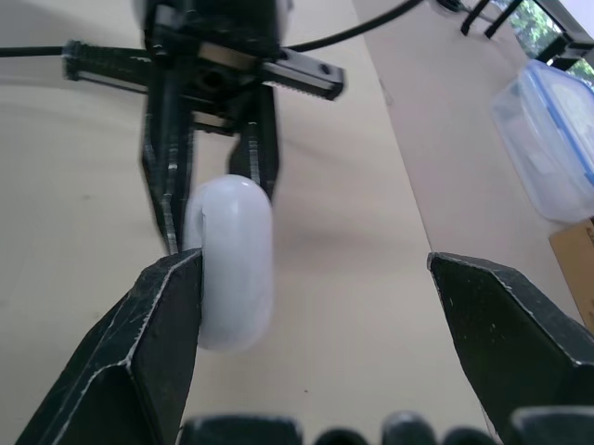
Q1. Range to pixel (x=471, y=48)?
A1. 0.546 m

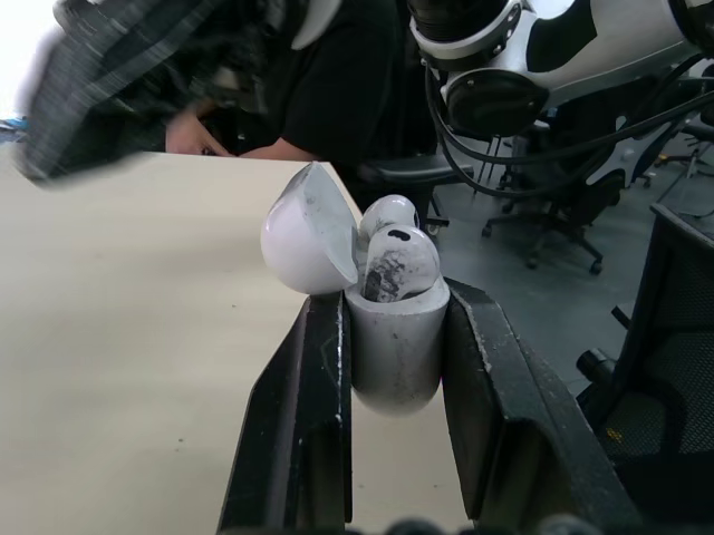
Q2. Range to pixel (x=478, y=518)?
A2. 0.069 m

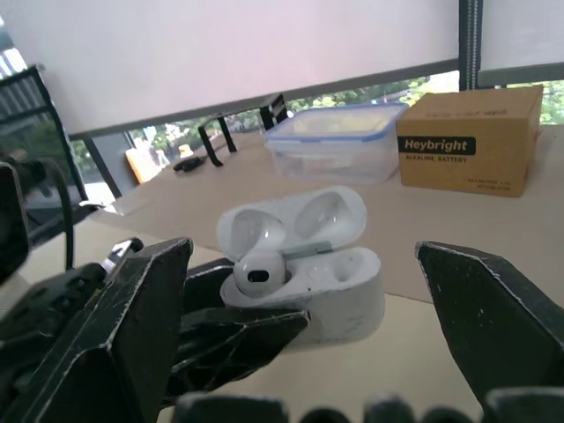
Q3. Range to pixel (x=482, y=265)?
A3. 0.074 m

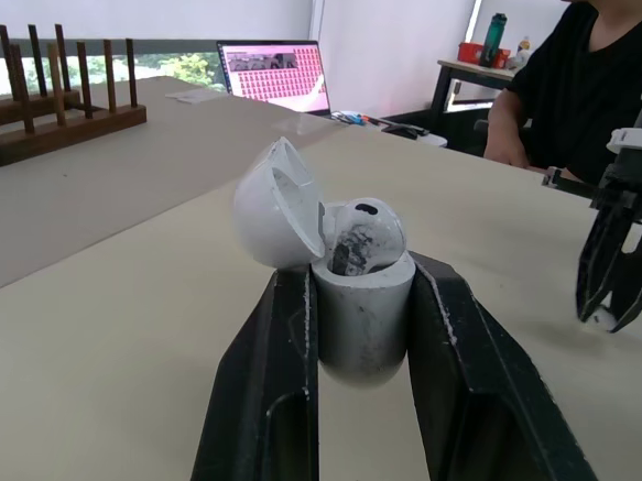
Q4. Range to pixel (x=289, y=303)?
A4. 0.073 m

